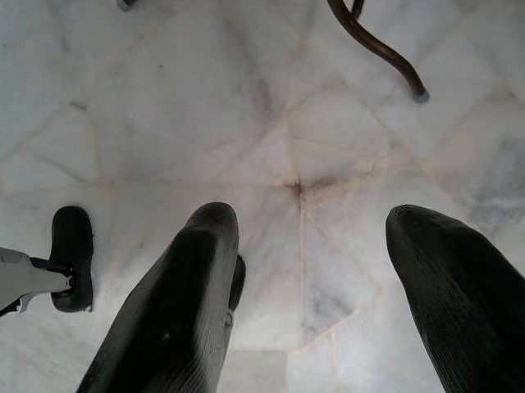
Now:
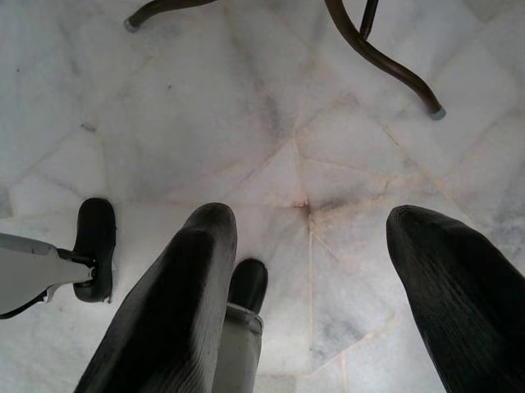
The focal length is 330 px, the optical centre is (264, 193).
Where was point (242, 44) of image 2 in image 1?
[235, 27]
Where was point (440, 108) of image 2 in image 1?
[424, 91]
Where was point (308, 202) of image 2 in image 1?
[299, 181]
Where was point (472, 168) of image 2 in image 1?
[454, 150]
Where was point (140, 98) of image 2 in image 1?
[132, 78]
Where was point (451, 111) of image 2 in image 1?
[435, 95]
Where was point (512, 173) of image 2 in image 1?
[491, 156]
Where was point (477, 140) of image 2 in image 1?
[458, 124]
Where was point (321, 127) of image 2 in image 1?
[312, 109]
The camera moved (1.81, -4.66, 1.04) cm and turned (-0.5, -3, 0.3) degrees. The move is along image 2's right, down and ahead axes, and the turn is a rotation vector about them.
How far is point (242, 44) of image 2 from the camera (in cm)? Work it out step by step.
Match in image 1: (235, 27)
Lens distortion: small
With the camera's turn undone = (235, 27) rotated by (0.5, 3, -0.3) degrees = (251, 24)
Shift in y = 24 - 44 = -20 px
Pixels from centre = 24 - 193 = -169 px
Depth = (focal length · move down - pixels from centre · move ahead) / shift = (330 · (-4.66) - (-169) · 1.04) / (-20) = (-1537.8 - (-175.76)) / (-20) = -1362.04 / (-20) = 68.1 cm
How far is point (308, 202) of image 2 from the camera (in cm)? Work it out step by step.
Match in image 1: (299, 181)
Lens distortion: small
With the camera's turn undone = (299, 181) rotated by (0.5, 3, -0.3) degrees = (317, 178)
Shift in y = 178 - 202 = -24 px
Pixels from centre = 178 - 193 = -15 px
Depth = (focal length · move down - pixels from centre · move ahead) / shift = (330 · (-4.66) - (-15) · 1.04) / (-24) = (-1537.8 - (-15.6)) / (-24) = -1522.2 / (-24) = 63.4 cm
